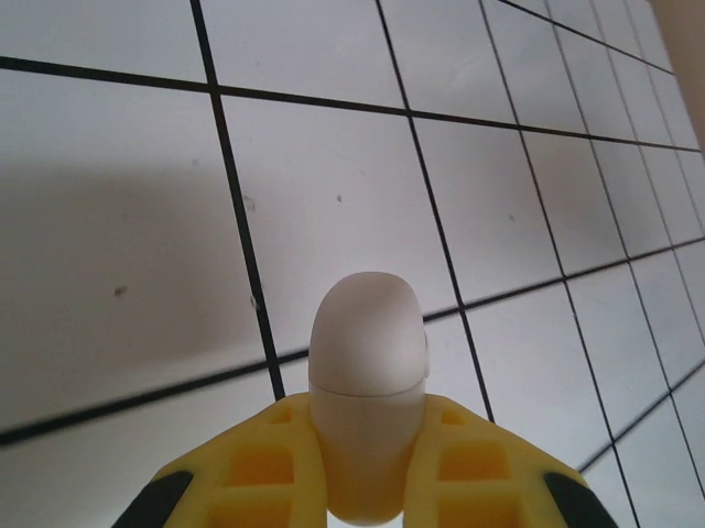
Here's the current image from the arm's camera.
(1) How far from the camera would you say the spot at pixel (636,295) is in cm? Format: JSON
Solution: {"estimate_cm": 31.9}
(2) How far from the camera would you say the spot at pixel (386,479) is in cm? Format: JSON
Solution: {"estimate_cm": 7.3}
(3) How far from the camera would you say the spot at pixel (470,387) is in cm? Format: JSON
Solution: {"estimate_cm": 19.7}
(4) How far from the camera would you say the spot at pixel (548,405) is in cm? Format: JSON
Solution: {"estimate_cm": 22.7}
